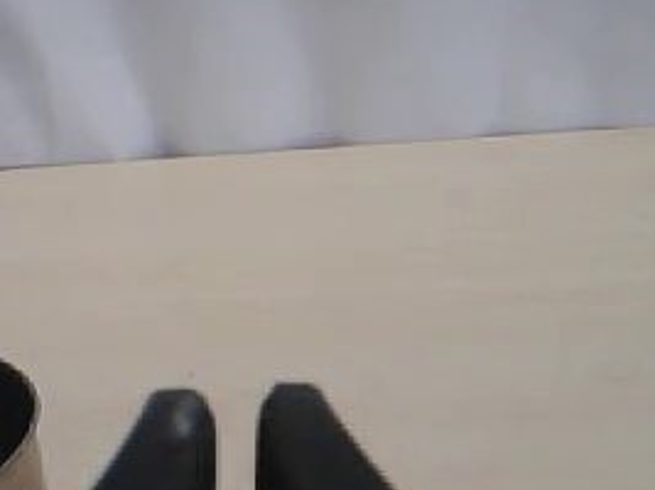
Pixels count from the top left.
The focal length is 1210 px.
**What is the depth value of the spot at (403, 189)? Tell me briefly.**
It's 0.664 m away.

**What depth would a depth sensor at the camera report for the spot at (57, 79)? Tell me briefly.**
Approximately 0.689 m.

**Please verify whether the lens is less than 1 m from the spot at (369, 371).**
Yes.

